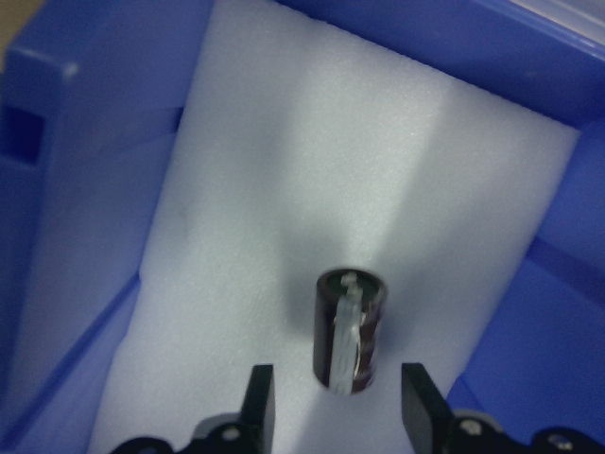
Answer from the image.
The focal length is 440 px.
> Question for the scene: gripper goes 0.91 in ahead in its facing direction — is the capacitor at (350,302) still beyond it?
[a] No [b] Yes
b
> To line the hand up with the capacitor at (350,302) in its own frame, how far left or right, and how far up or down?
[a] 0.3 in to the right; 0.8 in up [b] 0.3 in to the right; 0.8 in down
a
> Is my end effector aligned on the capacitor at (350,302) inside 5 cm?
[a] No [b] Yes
b
